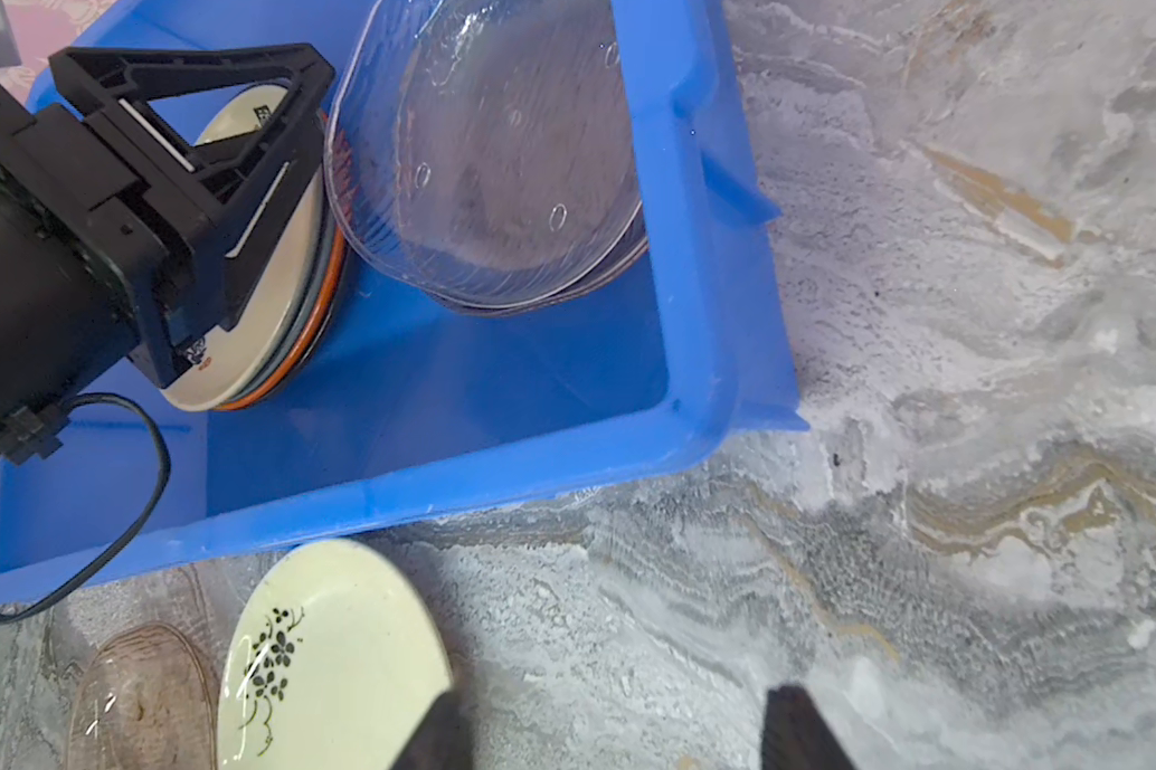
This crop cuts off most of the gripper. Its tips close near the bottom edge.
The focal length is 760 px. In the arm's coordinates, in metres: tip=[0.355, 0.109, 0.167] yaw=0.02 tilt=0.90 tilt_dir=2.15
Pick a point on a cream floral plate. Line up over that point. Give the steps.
Cream floral plate: pixel (334, 674)
Going straight down, the gripper lands at: (900, 604)
Gap right in the image ≈ -0.247 m
Gap up in the image ≈ -0.039 m
Image right, in the arm's axes = (cos(yaw), sin(yaw)) = (cos(0.02), sin(0.02)) = (1.000, 0.020)
Image up, in the arm's axes = (-sin(yaw), cos(yaw)) = (-0.020, 1.000)
Move = gap right × image right + gap up × image up = -0.247 × (1.000, 0.020) + (-0.039) × (-0.020, 1.000) = (-0.246, -0.044) m
Goal = tip + move = (0.355, 0.109) + (-0.246, -0.044) = (0.109, 0.065) m
Distance to move = √((-0.246)² + (-0.044)²) = 0.250 m
Lined up to begin with (within 0.02 m)? 0.250 ≥ 0.02, so no
